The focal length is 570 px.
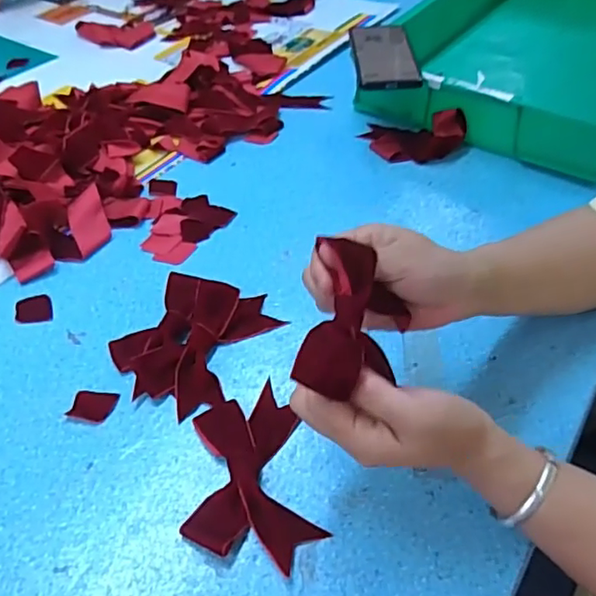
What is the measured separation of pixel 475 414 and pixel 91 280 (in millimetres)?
408

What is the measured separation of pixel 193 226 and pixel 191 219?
0.046ft

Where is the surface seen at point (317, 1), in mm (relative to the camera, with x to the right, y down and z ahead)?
(35, -549, 1067)

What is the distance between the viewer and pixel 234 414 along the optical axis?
1.530 feet

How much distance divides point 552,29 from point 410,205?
1.930ft

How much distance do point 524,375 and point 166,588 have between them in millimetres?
331

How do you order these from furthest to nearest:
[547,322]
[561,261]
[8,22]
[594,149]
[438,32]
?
[8,22]
[438,32]
[594,149]
[547,322]
[561,261]

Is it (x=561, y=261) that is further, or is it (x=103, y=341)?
(x=103, y=341)

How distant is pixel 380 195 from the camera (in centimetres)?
67.1

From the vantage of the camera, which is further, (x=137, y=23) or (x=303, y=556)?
(x=137, y=23)

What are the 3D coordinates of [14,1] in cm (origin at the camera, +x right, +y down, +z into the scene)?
(-55.1, -57.5, 111.6)

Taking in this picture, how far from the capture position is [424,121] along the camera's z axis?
754 millimetres

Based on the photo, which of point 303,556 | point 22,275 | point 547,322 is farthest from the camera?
point 22,275

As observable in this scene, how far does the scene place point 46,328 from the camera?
0.55 meters

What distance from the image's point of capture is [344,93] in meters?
0.84

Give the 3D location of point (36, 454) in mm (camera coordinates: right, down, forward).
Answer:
(-207, 123, 454)

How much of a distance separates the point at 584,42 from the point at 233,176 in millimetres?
683

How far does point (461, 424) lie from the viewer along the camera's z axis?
34.8 cm

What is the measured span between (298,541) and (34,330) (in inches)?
12.50

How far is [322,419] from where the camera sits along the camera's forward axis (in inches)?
13.96

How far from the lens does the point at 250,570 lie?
0.39 metres

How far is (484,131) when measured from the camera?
2.353ft

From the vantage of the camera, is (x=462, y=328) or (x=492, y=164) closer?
(x=462, y=328)
